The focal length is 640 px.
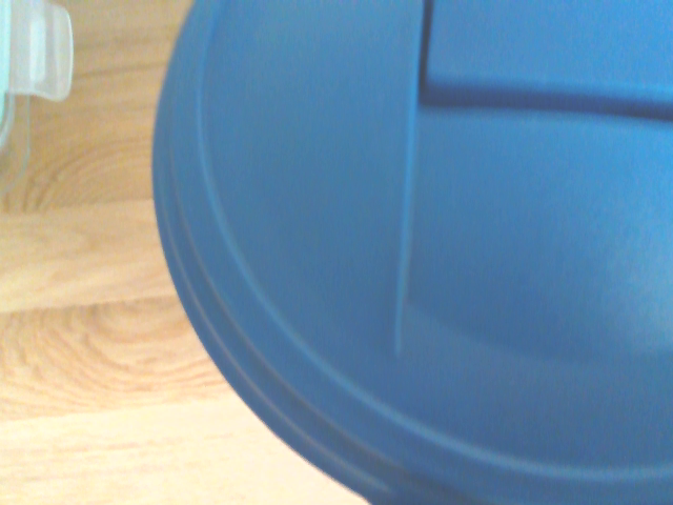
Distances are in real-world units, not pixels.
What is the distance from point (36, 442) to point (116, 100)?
162 mm

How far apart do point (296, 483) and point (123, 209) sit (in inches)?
5.78

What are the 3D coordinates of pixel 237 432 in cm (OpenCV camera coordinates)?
(-4.3, 8.1, 27.6)

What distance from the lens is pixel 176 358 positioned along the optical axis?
11.18 inches

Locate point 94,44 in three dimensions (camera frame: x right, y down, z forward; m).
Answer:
(-0.122, -0.101, 0.321)

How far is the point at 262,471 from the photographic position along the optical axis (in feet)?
0.898

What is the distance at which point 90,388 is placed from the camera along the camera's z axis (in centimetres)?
28.2

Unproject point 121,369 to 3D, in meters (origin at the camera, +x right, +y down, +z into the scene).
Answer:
(-0.095, 0.054, 0.283)

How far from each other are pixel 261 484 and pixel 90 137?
180mm

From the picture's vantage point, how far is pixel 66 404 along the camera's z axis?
0.280 m

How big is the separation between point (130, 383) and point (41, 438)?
0.044 metres

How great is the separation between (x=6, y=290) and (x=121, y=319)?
0.182 feet

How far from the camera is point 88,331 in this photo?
0.942ft

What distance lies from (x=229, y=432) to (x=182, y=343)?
0.045 meters

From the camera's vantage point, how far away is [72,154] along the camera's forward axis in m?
0.308

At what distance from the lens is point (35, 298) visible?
0.293 metres

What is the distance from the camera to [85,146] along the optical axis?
1.013 ft

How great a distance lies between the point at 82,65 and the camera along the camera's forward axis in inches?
12.54
